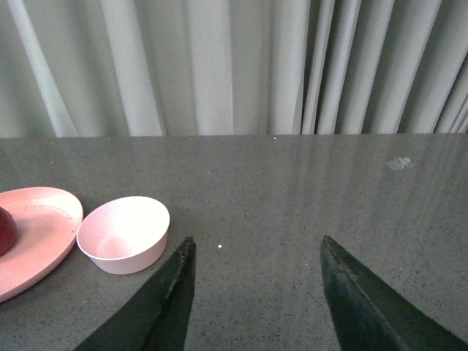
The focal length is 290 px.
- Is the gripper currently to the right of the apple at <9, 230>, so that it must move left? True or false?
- True.
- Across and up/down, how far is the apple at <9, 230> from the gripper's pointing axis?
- Left: 32.4 centimetres, down: 19.5 centimetres.
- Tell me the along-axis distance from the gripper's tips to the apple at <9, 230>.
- Approx. 23.6 centimetres.
